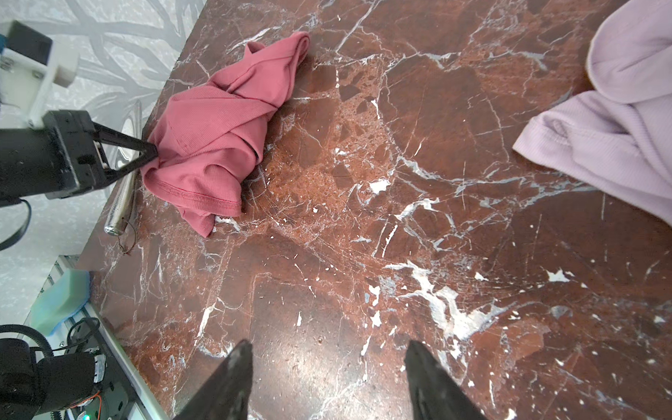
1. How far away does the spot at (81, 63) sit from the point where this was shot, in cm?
47.8 cm
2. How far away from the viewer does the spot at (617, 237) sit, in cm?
18.6 cm
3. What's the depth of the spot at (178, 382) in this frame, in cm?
30.9 cm
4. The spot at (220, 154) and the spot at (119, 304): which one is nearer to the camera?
the spot at (220, 154)
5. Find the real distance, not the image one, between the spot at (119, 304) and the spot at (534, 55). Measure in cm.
63.1 cm
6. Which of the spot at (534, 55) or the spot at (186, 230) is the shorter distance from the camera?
the spot at (534, 55)
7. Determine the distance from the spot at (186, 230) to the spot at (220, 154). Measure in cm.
15.1 cm
